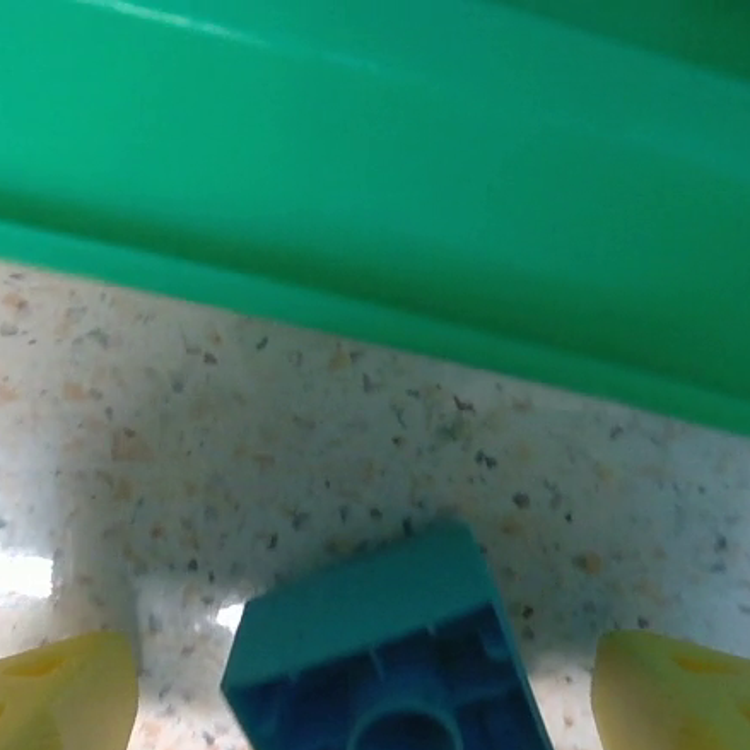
Query: Distance between end-effector fingertips and the blue brick near <393, 701>? Round it.
Result: Close to 2 centimetres.
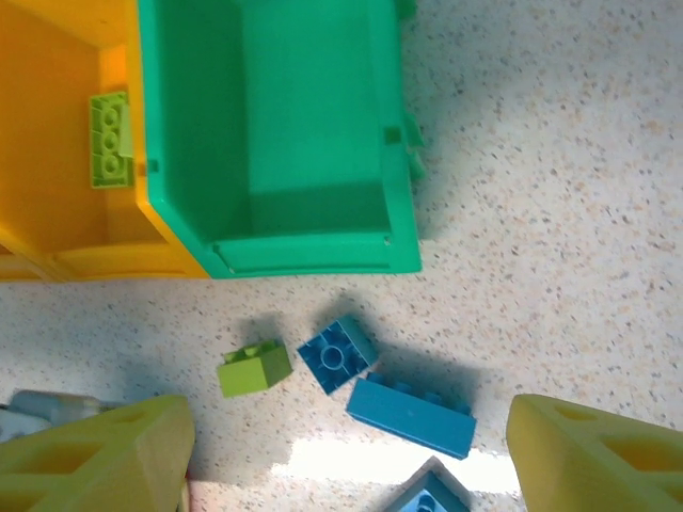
Query: Distance between end-effector fingertips and the green bin near <310, 257>? Round it.
Result: Close to 13 centimetres.
